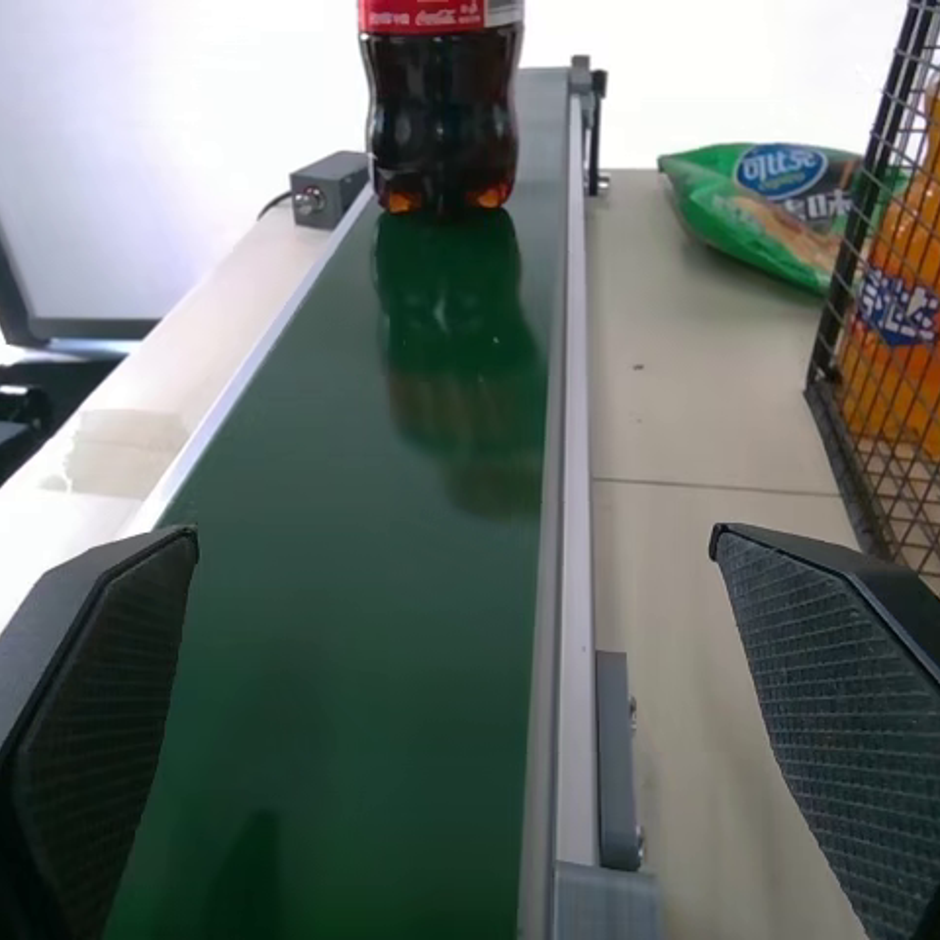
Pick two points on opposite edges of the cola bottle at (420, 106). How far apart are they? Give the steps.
Actual span ≈ 5.5 cm
Edges: (369, 106), (514, 106)
Span in pixels = 514 - 369 = 145 px
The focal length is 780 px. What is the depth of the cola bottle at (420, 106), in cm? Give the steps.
Distance = focal length × actual span / span in pixels = 780 × 5.5 / 145 = 29.6 cm
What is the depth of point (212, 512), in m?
0.16
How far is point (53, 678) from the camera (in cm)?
6.4
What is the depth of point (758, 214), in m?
0.39
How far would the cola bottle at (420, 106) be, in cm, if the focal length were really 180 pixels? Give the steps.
Distance = focal length × actual span / span in pixels = 180 × 5.5 / 145 = 6.8 cm
